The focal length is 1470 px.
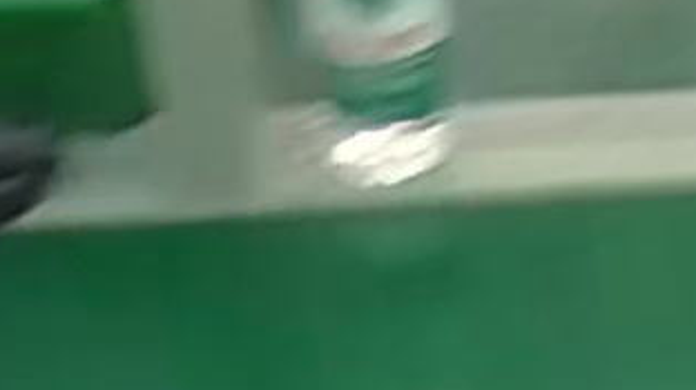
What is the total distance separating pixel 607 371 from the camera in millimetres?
941

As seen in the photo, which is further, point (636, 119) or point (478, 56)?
point (478, 56)

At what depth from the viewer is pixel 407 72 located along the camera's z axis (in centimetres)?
70.7

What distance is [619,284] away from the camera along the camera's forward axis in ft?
3.070

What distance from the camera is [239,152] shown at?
739mm

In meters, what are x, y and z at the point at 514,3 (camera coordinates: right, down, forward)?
(0.112, -0.130, 0.991)

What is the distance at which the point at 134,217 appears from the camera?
0.751 meters

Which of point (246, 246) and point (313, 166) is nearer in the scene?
point (313, 166)

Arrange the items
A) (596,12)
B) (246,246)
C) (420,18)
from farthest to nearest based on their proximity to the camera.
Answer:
(596,12) → (246,246) → (420,18)

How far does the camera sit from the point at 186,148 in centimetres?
71.8

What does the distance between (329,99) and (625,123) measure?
0.566 feet

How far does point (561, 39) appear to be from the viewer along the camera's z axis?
994 millimetres

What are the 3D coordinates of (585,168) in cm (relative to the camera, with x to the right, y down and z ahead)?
(13.0, -1.5, 80.1)

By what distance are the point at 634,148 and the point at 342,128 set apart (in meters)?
0.172

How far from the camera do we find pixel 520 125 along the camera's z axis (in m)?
0.803

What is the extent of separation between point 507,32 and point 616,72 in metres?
0.079

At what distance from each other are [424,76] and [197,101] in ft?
0.362

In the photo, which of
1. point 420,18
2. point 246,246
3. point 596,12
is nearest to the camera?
point 420,18

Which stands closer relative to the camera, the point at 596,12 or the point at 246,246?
the point at 246,246

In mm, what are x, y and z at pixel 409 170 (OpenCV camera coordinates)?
(31, -12, 745)

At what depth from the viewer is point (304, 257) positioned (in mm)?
904

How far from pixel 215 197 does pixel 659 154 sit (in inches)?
9.68

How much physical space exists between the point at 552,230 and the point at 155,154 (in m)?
0.310
